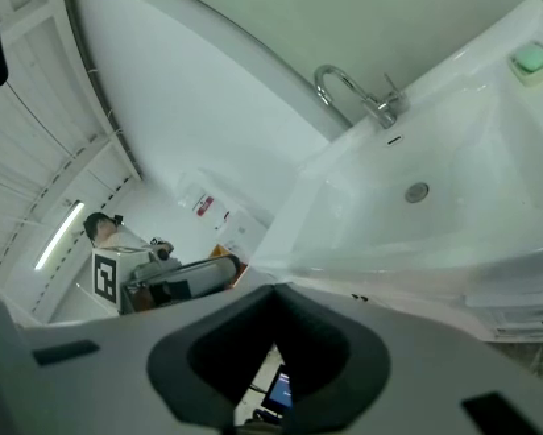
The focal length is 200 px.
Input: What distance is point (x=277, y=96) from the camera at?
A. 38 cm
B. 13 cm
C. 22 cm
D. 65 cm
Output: D. 65 cm
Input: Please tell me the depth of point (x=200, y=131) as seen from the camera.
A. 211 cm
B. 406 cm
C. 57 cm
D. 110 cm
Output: D. 110 cm
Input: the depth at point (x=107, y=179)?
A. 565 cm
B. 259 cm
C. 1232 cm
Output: B. 259 cm
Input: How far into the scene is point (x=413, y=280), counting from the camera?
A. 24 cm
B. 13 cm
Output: A. 24 cm
